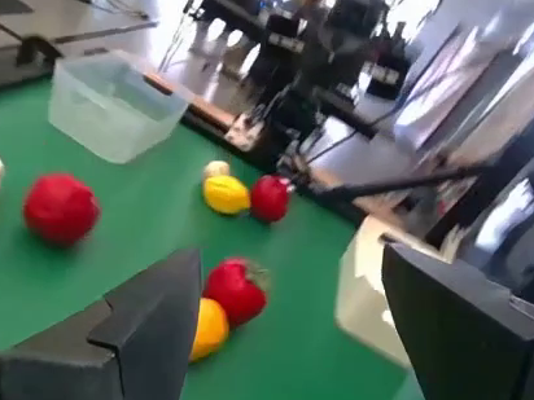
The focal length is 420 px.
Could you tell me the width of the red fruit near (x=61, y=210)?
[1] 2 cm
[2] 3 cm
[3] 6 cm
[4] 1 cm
[3]
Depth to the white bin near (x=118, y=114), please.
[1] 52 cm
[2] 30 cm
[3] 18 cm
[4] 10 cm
[1]
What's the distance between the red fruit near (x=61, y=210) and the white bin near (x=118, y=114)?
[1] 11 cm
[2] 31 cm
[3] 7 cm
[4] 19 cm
[4]
